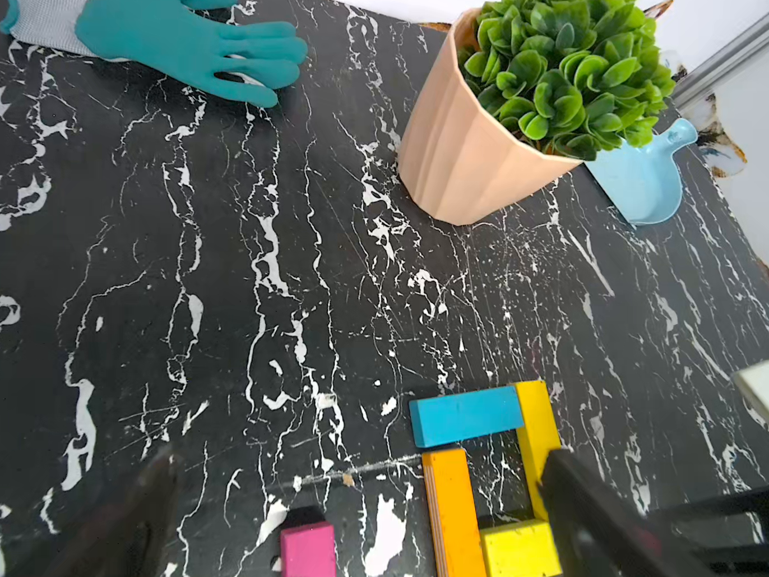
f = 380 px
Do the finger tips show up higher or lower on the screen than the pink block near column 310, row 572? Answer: higher
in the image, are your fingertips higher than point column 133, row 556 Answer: yes
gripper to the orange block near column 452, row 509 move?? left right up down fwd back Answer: right 2.3 in / down 6.4 in / forward 3.5 in
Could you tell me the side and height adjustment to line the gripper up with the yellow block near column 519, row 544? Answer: right 4.1 in / down 7.4 in
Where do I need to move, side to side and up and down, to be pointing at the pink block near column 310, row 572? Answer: left 1.2 in / down 6.0 in
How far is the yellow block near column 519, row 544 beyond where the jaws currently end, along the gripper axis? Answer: around 3.2 in
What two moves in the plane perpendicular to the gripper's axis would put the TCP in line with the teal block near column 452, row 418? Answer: right 2.5 in / down 5.2 in
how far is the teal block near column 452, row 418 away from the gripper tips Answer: around 7.7 in
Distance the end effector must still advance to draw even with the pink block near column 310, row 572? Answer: around 2.0 in
